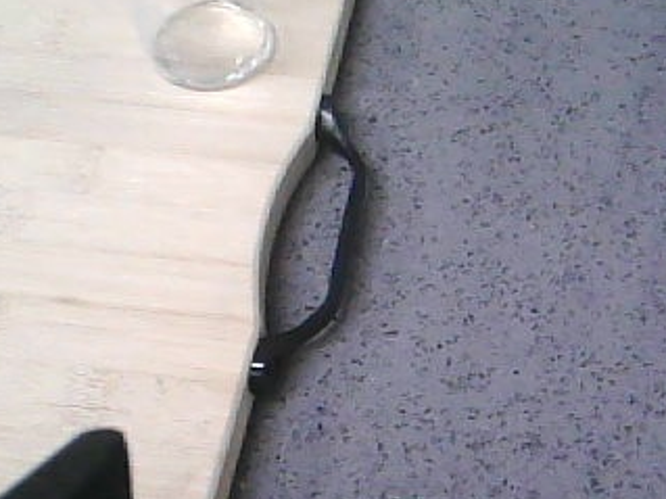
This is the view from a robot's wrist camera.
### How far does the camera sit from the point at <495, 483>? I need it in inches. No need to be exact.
12

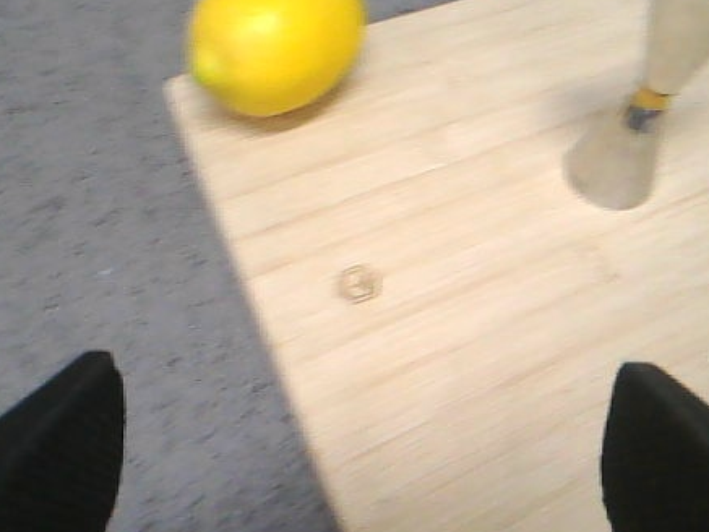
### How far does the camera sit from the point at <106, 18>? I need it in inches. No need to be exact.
16

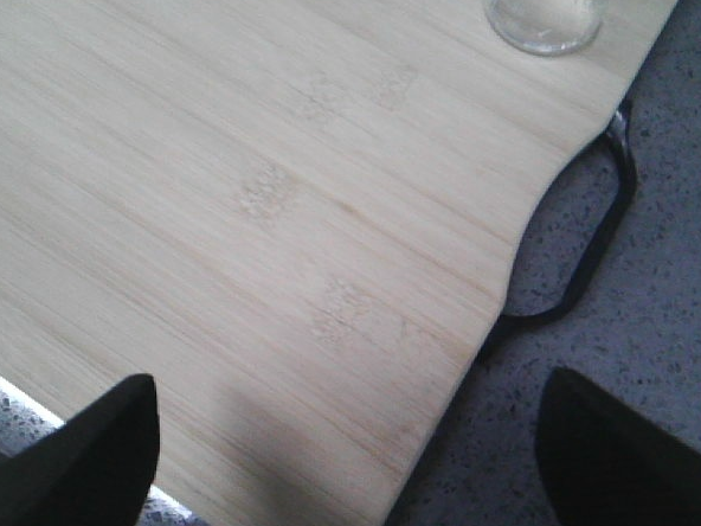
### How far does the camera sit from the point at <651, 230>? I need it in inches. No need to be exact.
8

